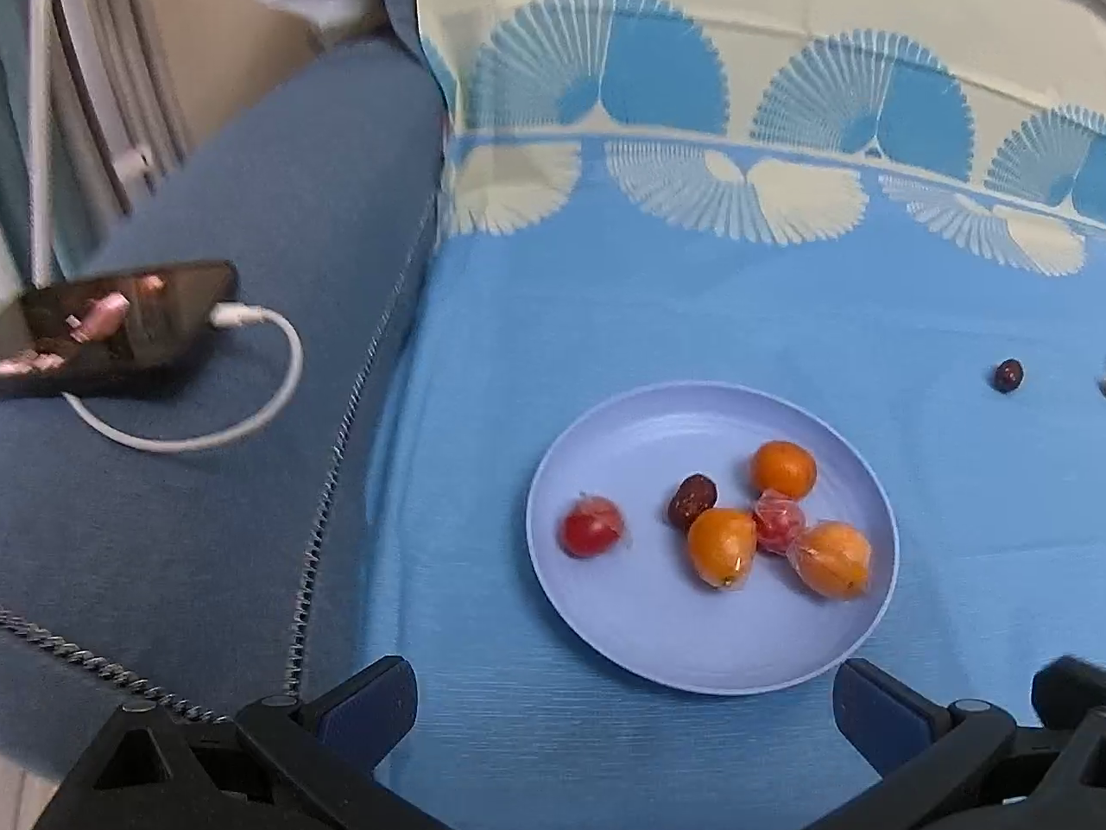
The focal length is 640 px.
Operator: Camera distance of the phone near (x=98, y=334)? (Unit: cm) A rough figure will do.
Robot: 20 centimetres
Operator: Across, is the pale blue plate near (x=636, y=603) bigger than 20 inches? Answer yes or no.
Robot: No
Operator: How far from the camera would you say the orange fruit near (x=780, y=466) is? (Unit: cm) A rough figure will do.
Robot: 35 centimetres
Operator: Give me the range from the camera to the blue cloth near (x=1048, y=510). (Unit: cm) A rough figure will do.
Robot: 37 centimetres
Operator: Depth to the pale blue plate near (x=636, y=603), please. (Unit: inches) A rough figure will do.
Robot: 13 inches
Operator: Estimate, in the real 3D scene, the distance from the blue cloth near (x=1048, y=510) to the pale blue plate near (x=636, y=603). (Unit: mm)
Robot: 291 millimetres
